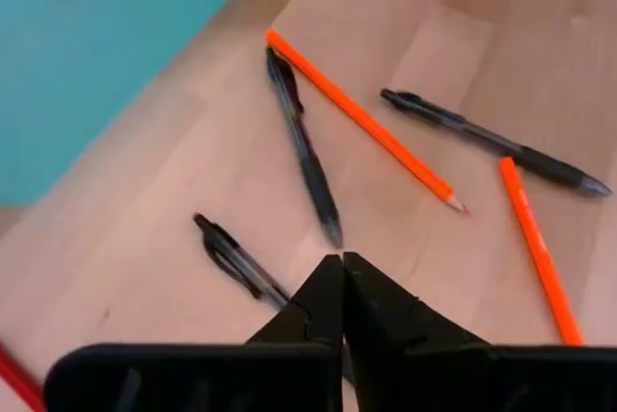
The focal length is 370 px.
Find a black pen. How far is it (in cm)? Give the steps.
Pixel: (537, 161)
Edge pixels: (381, 91), (609, 195)
Span in pixels = sqrt((609 - 381)^2 + (195 - 91)^2) = 251 px
True span: about 14.2 cm
Depth = focal length * true span / span in pixels = 370 * 14.2 / 251 = 20.9 cm
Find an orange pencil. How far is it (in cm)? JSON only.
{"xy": [421, 171], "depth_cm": 20.9}
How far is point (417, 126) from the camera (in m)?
0.226
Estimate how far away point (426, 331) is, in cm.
6.3
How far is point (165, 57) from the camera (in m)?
0.235
